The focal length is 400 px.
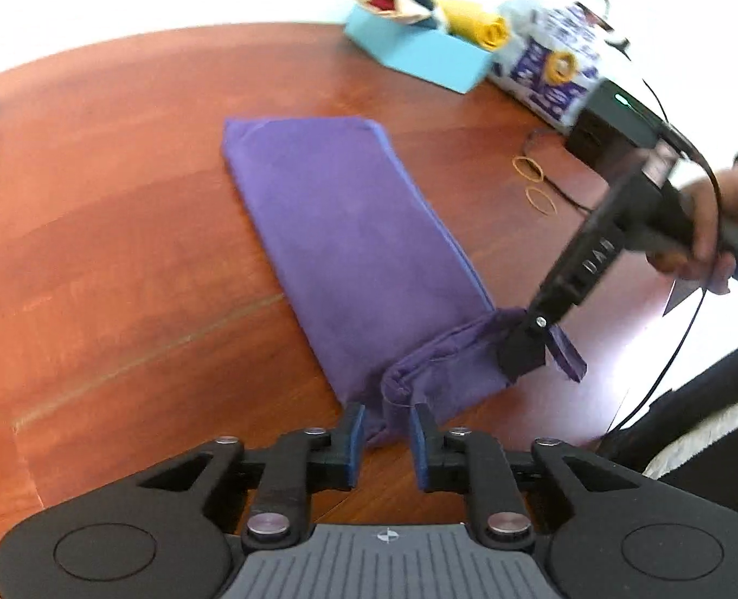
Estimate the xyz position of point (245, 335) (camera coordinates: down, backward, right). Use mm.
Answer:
(19, -214, -67)

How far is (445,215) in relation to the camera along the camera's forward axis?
0.347 metres

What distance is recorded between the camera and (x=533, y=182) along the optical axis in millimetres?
460

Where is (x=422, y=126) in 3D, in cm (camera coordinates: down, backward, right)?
(-20.0, -43.9, 5.9)

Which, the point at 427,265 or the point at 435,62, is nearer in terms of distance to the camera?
the point at 427,265

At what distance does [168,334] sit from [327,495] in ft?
0.377

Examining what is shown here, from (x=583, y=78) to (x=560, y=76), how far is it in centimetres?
4.1

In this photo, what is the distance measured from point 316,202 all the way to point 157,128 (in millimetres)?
158

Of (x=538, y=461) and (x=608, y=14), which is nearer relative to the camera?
(x=538, y=461)

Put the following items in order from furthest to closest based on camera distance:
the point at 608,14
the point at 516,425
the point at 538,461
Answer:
the point at 608,14, the point at 516,425, the point at 538,461

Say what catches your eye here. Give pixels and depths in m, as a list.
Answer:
- light blue box [422, 50]: 0.501 m
- printed plastic bag [551, 72]: 0.520 m
- purple shopping bag [346, 241]: 0.279 m
- wooden table [107, 229]: 0.218 m

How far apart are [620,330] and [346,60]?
1.562ft

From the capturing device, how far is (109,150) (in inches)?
10.11

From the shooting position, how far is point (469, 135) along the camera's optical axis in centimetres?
47.4

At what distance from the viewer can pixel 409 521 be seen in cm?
18.3

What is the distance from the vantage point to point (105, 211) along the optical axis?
225 millimetres

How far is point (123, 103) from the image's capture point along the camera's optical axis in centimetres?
29.3

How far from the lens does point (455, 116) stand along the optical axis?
1.620ft
